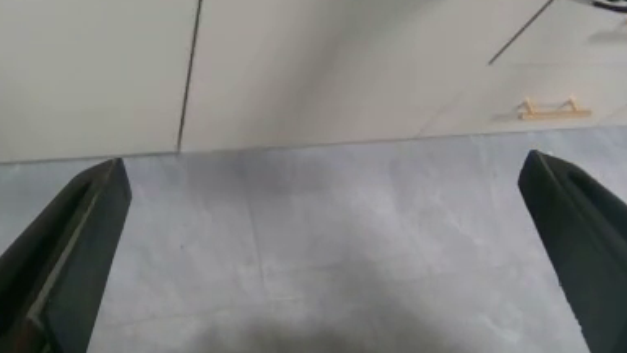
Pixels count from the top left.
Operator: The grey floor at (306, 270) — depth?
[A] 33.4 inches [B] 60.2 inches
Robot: A
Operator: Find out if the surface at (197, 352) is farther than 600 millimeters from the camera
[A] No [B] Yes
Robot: B
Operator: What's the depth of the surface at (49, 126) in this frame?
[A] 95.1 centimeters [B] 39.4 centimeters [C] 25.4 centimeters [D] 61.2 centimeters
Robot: D
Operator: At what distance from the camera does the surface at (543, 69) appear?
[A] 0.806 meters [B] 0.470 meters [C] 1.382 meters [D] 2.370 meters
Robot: A
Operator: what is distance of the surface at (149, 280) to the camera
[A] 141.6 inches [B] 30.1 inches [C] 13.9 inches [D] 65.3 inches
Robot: B
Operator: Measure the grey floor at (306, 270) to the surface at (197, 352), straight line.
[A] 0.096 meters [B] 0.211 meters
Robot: B
